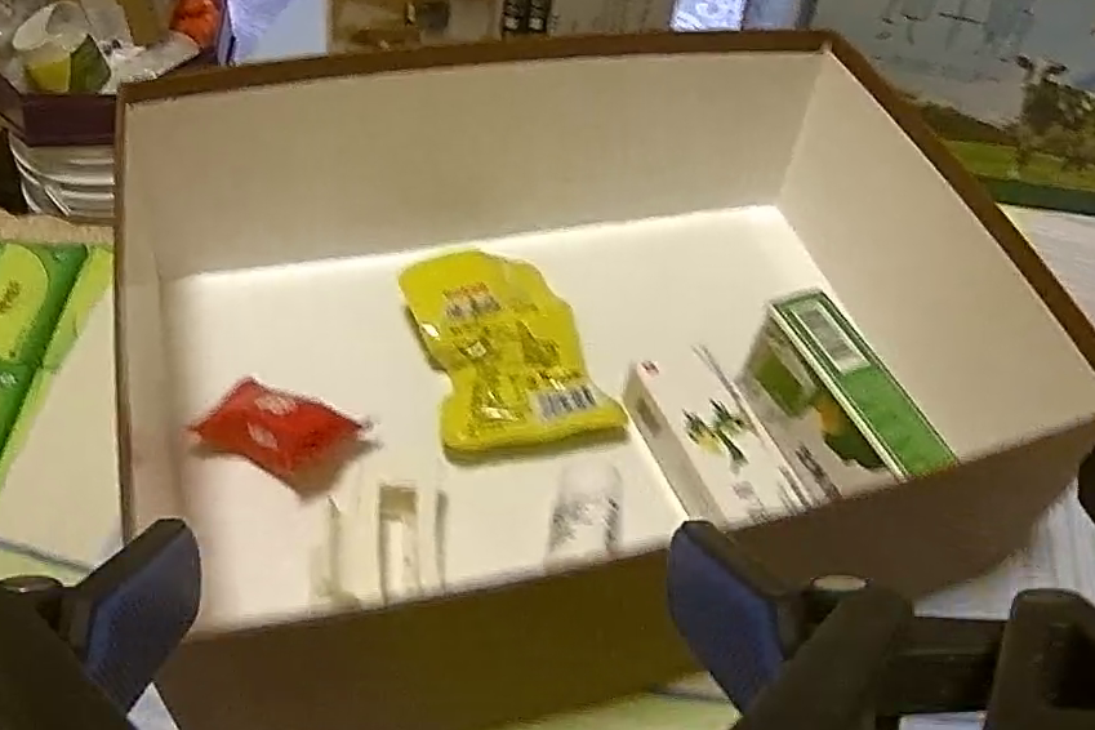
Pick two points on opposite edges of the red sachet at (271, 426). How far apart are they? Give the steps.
Physical size ≈ 5.1 cm
Edges: (220, 403), (334, 456)
Size in the image = sqrt((334 - 220)^2 + (456 - 403)^2) = 126 px
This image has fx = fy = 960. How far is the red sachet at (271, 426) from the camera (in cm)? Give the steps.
Depth = focal length * physical size / size in the image = 960 * 5.1 / 126 = 38.9 cm
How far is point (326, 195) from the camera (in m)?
0.441
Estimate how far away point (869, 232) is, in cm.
43.7
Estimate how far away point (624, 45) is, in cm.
42.0
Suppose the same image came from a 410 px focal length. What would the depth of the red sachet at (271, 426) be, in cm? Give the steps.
Depth = focal length * physical size / size in the image = 410 * 5.1 / 126 = 16.6 cm
